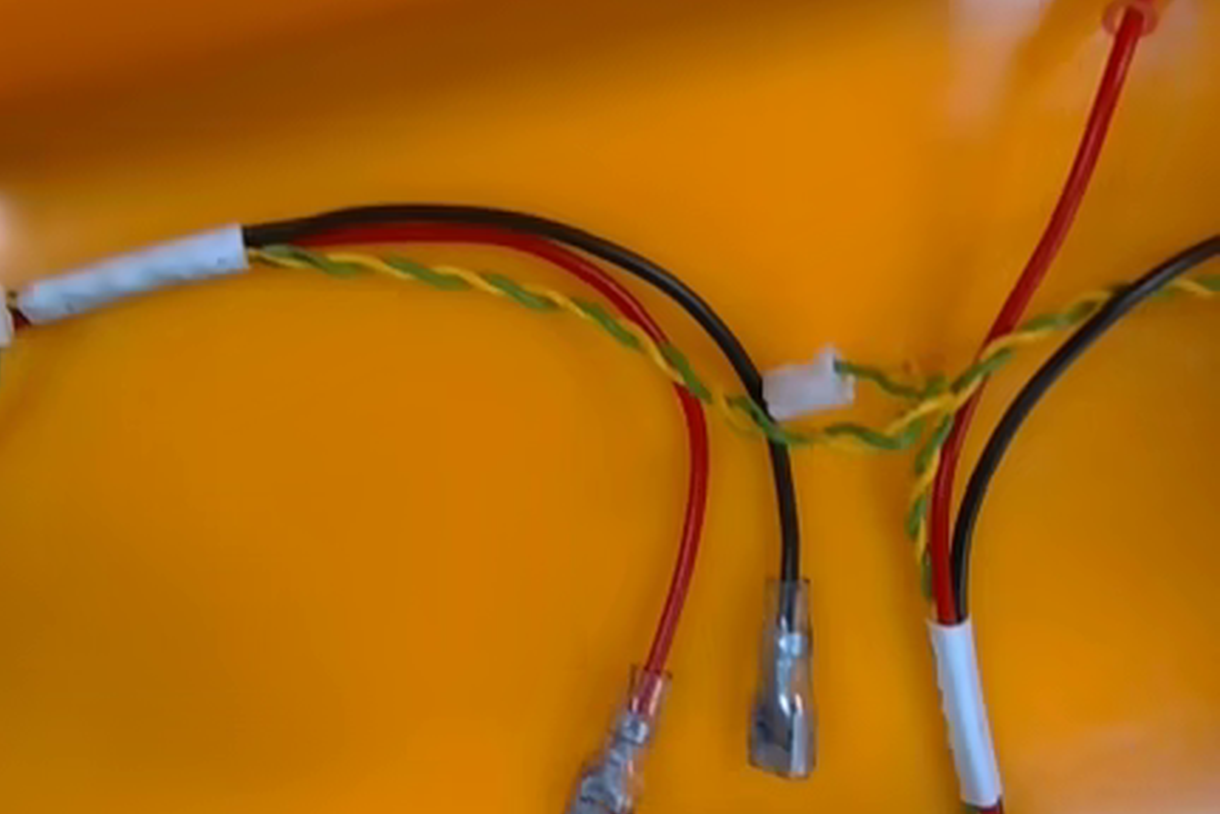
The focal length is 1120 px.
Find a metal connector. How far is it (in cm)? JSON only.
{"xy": [783, 705], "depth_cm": 12.3}
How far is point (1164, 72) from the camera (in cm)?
11.4
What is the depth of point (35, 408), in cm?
12.0
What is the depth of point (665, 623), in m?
0.125
